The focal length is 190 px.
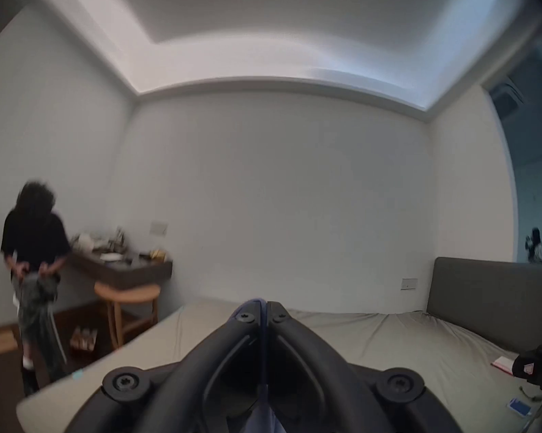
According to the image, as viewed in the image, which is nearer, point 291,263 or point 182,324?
point 182,324

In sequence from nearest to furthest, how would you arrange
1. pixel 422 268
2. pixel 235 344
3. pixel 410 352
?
pixel 235 344, pixel 410 352, pixel 422 268

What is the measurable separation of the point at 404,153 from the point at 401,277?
1.09 metres

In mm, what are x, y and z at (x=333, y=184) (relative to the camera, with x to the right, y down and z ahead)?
(490, -248, 1451)

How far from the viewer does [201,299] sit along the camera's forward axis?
1335mm

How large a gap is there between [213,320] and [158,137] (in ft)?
5.60

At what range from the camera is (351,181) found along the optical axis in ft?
4.75

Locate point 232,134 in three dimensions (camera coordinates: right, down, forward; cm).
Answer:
(-32.3, -70.4, 154.6)

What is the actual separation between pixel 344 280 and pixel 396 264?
0.48 meters

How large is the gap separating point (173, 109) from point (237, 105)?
2.270 feet

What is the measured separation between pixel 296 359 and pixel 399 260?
169.2cm

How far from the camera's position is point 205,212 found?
4.863 ft

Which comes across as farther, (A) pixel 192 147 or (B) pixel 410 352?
(A) pixel 192 147

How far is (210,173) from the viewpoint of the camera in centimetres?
151.6

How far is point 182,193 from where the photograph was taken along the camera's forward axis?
1512 mm

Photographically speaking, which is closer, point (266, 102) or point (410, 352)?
point (410, 352)

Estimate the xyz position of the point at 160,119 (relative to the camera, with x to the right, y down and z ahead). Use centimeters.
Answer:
(-112.5, -101.6, 162.4)

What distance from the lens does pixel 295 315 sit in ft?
4.09

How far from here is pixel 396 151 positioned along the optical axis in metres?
1.45

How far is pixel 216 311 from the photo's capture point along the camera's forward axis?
116.0cm

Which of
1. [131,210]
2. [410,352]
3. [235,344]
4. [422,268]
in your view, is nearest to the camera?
[235,344]

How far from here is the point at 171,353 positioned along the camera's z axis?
614 millimetres

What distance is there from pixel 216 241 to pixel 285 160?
0.84 m
